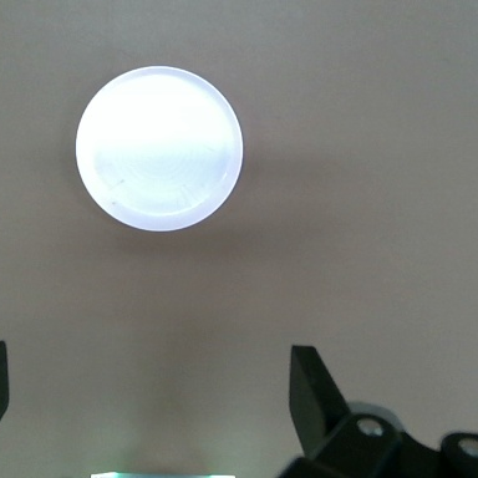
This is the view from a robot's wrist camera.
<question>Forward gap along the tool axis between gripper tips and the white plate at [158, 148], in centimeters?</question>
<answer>39.2 cm</answer>
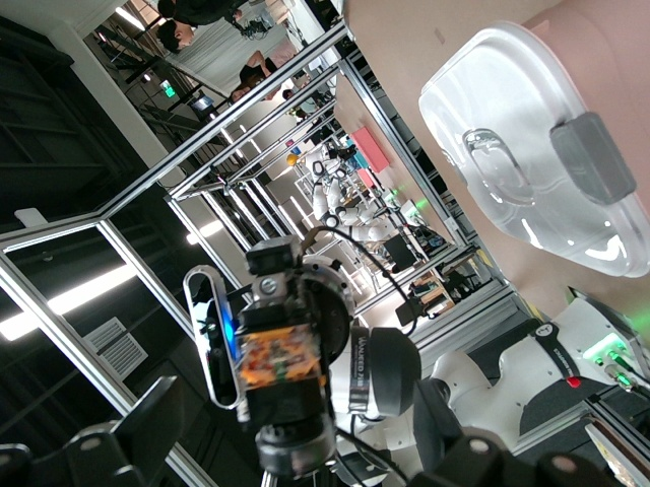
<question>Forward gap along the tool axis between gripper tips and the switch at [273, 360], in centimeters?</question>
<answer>11.3 cm</answer>
